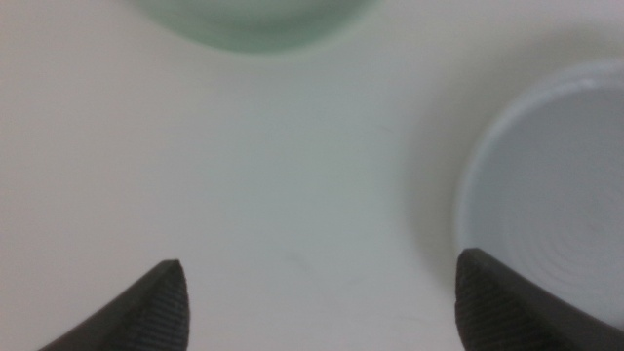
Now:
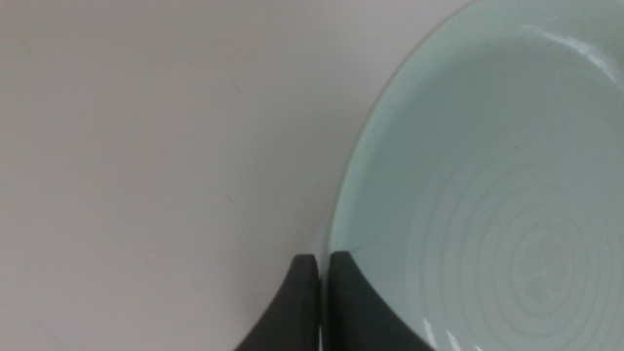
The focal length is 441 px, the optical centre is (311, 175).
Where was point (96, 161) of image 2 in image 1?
[269, 95]
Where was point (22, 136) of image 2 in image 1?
[208, 78]
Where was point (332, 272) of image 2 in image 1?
on the gripper
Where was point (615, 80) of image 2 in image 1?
out of view
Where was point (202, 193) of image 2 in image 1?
[362, 116]
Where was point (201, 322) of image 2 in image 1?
[371, 228]
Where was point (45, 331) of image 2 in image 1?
[252, 236]
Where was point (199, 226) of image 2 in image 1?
[362, 147]
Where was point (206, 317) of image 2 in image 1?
[375, 224]
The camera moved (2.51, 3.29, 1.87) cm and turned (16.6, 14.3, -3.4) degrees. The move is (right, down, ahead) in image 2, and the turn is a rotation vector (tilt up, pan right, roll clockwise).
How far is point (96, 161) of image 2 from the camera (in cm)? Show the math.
Match in image 1: (269, 95)
Lens distortion: small
Without the rotation = (269, 95) rotated by (-16.6, -14.3, 3.4) degrees = (154, 218)
Disparity in x = 154 - 96 = 58 px
Pixels from centre = 154 - 311 = -157 px
Depth = (focal length * move right - pixels from centre * move ahead) / disparity = (441 * 2.51 - (-157) * 1.87) / 58 = (1106.91 - (-293.59)) / 58 = 1400.5 / 58 = 24.1 cm
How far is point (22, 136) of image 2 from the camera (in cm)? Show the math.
Match in image 1: (208, 78)
Lens distortion: small
Without the rotation = (208, 78) rotated by (-16.6, -14.3, 3.4) degrees = (88, 195)
Disparity in x = 88 - 22 = 66 px
Pixels from centre = 88 - 311 = -223 px
Depth = (focal length * move right - pixels from centre * move ahead) / disparity = (441 * 2.51 - (-223) * 1.87) / 66 = (1106.91 - (-417.01)) / 66 = 1523.92 / 66 = 23.1 cm
